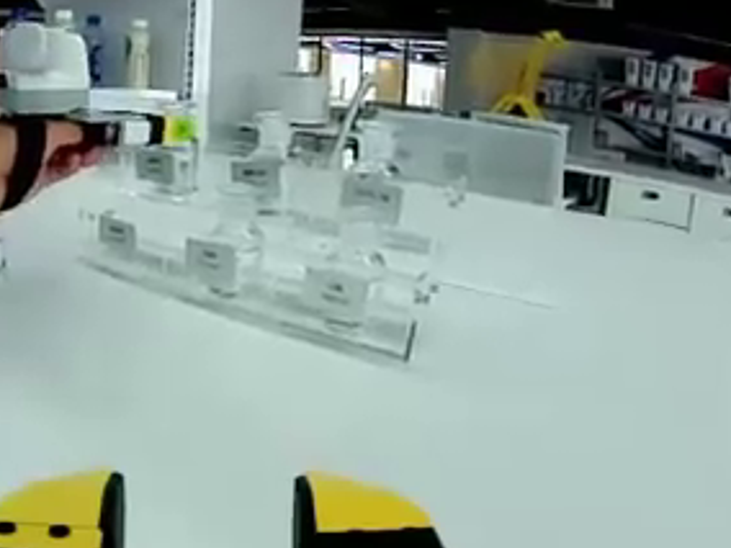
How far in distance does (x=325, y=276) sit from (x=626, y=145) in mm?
6181

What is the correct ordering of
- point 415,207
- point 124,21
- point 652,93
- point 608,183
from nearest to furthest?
point 415,207
point 124,21
point 608,183
point 652,93

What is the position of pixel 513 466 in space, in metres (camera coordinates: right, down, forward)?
(0.084, 0.103, 0.275)

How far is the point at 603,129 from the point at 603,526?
629.5cm

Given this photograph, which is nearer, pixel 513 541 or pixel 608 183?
pixel 513 541

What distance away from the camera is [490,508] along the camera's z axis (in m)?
0.24

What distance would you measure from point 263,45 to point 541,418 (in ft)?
10.98

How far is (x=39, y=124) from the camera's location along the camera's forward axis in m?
0.35

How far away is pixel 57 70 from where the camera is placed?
1.136 ft

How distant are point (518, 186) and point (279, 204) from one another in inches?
33.64

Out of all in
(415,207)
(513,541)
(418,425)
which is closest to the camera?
(513,541)

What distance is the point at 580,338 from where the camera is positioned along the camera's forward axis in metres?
0.45

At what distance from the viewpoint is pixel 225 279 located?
1.382ft

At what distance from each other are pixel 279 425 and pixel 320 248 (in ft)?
0.53

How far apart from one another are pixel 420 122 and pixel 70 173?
3.146 feet

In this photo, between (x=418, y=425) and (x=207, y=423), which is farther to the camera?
(x=418, y=425)

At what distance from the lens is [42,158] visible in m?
0.36

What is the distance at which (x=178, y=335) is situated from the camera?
1.204 ft

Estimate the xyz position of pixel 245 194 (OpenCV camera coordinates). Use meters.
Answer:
(-0.096, -0.065, 0.429)

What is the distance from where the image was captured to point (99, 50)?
1208 mm

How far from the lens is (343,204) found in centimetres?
41.8

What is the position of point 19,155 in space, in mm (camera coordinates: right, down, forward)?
(-260, -88, 344)

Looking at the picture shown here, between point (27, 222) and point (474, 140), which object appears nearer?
point (27, 222)
